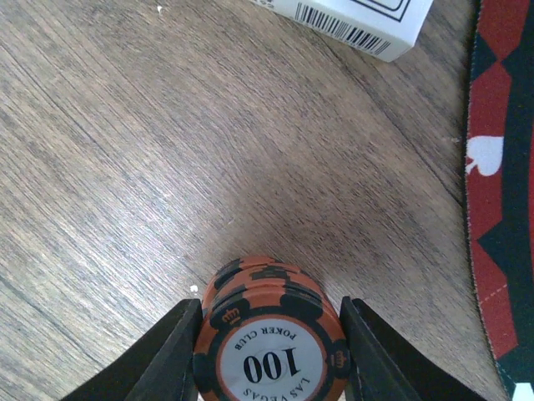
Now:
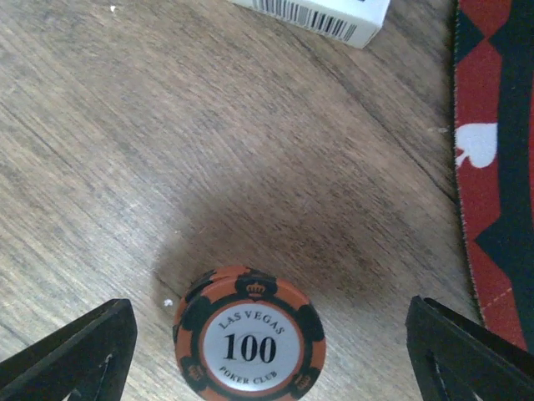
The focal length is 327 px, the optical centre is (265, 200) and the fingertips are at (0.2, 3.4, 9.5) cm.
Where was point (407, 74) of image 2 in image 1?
[427, 88]
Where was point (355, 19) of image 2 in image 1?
[390, 37]
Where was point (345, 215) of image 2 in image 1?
[363, 213]
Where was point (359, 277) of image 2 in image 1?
[372, 270]
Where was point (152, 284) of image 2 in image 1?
[179, 270]
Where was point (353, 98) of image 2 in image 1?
[377, 107]
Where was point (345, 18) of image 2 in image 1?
[381, 36]
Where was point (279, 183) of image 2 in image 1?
[305, 181]
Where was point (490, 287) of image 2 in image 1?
[488, 283]
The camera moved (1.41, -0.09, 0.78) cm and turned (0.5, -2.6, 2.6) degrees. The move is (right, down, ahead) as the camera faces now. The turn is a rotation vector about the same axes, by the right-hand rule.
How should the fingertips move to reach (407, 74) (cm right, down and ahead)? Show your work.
In image 1: (427, 88)
Lens distortion: small
Without the rotation = (427, 88) rotated by (-0.5, 2.6, -2.6) degrees = (440, 81)
Disparity in x = 440 - 407 = 33 px
Pixels from centre = 440 - 265 = 175 px
Depth = (focal length * move right - pixels from centre * move ahead) / disparity = (327 * 1.41 - 175 * 0.78) / 33 = (461.07 - 136.5) / 33 = 324.57 / 33 = 9.8 cm
Right of the camera = (x - centre x) * depth / focal length = (407 - 265) * 9.8 / 327 = 4.3 cm
Down from the camera = (y - centre y) * depth / focal length = (74 - 200) * 9.8 / 327 = -3.8 cm
From the fingertips = (right, down, depth) - fingertips = (4.3, -3.8, 9.8) - (0.2, 3.4, 9.5) = (4.1, -7.2, 0.3) cm
Between the fingers? no
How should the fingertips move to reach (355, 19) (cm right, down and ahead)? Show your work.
In image 1: (390, 37)
Lens distortion: small
Without the rotation = (390, 37) rotated by (-0.5, 2.6, -2.6) degrees = (399, 32)
Disparity in x = 399 - 355 = 44 px
Pixels from centre = 399 - 265 = 134 px
Depth = (focal length * move right - pixels from centre * move ahead) / disparity = (327 * 1.41 - 134 * 0.78) / 44 = (461.07 - 104.52) / 44 = 356.55 / 44 = 8.1 cm
Right of the camera = (x - centre x) * depth / focal length = (355 - 265) * 8.1 / 327 = 2.2 cm
Down from the camera = (y - centre y) * depth / focal length = (19 - 200) * 8.1 / 327 = -4.5 cm
From the fingertips = (right, down, depth) - fingertips = (2.2, -4.5, 8.1) - (0.2, 3.4, 9.5) = (2.0, -7.9, -1.4) cm
Between the fingers? no
